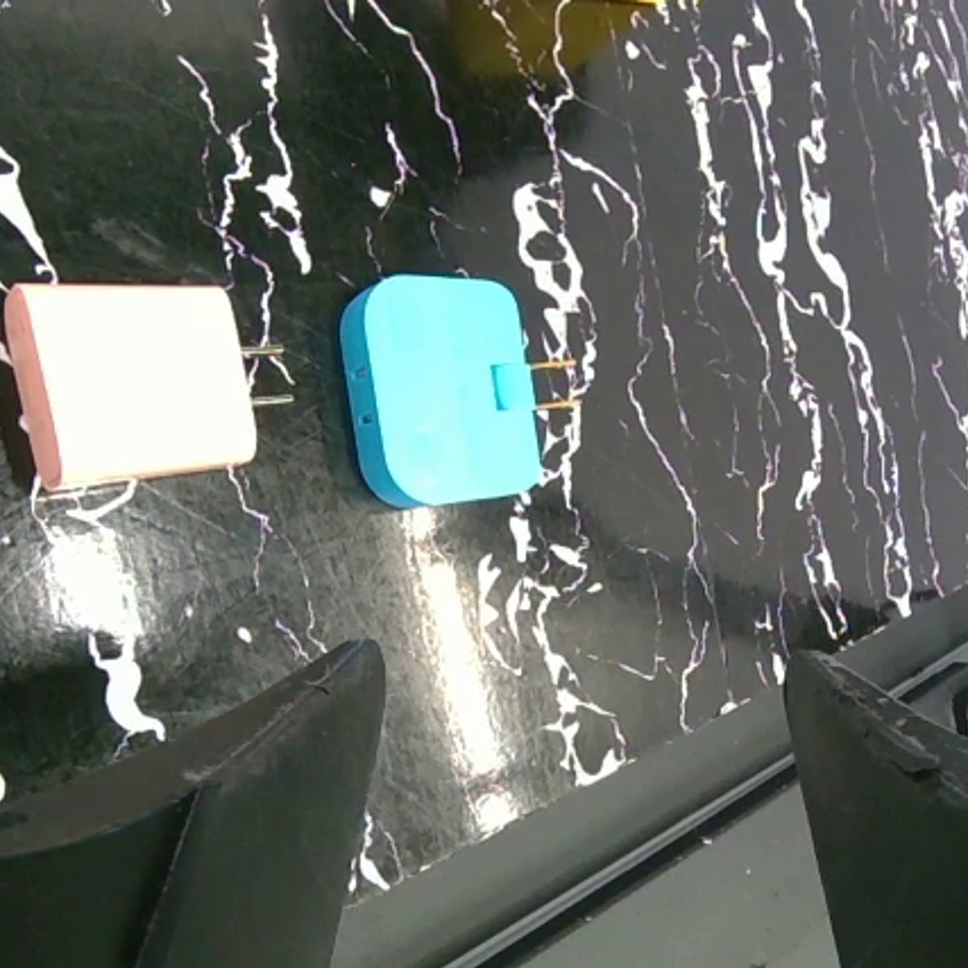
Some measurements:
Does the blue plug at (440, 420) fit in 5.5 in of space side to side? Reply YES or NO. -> YES.
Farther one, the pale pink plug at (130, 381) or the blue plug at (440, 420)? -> blue plug
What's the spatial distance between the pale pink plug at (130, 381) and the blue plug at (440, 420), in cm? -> 8.3
